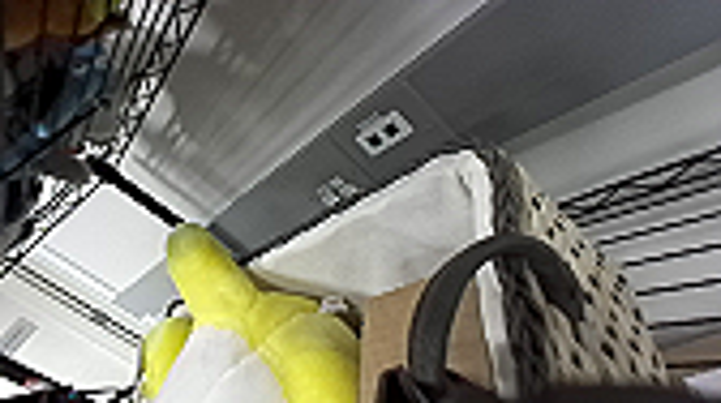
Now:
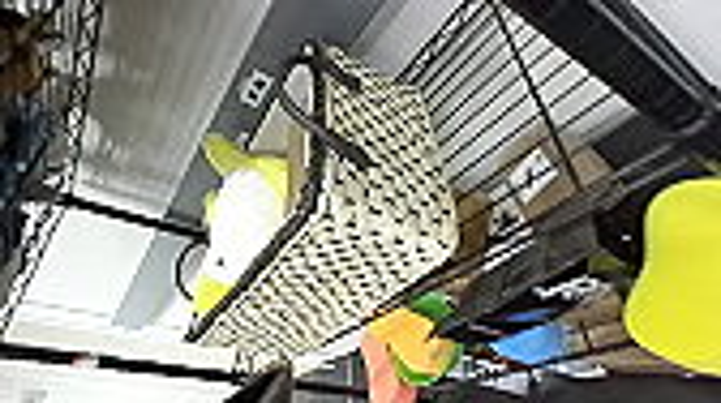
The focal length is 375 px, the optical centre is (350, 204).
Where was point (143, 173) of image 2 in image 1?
[202, 174]
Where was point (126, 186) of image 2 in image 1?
[178, 180]
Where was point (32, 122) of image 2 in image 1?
[80, 80]
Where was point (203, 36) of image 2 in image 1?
[342, 41]
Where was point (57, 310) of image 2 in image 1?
[70, 265]
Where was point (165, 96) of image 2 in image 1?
[261, 98]
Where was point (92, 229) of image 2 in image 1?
[127, 207]
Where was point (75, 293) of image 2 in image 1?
[90, 258]
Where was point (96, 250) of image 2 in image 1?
[124, 229]
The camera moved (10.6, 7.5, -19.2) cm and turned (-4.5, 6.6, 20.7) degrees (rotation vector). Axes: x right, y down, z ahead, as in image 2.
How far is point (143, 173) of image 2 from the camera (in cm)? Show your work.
In image 1: (202, 174)
Lens distortion: small
Without the rotation = (202, 174) rotated by (4.5, -6.6, -20.7) degrees = (143, 208)
Disparity in y = 208 - 173 = 35 px
Pixels from centre = 208 - 204 = 4 px
Depth = (focal length × move down - pixels from centre × move ahead) / disparity = (375 × 7.5 - 4 × (-19.2)) / 35 = (2812.5 - (-76.8)) / 35 = 2889.3 / 35 = 82.6 cm
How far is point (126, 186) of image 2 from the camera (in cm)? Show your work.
In image 1: (178, 180)
Lens distortion: small
Without the rotation = (178, 180) rotated by (4.5, -6.6, -20.7) degrees = (121, 223)
Disparity in y = 223 - 186 = 37 px
Pixels from centre = 223 - 204 = 19 px
Depth = (focal length × move down - pixels from centre × move ahead) / disparity = (375 × 7.5 - 19 × (-19.2)) / 37 = (2812.5 - (-364.8)) / 37 = 3177.3 / 37 = 85.9 cm
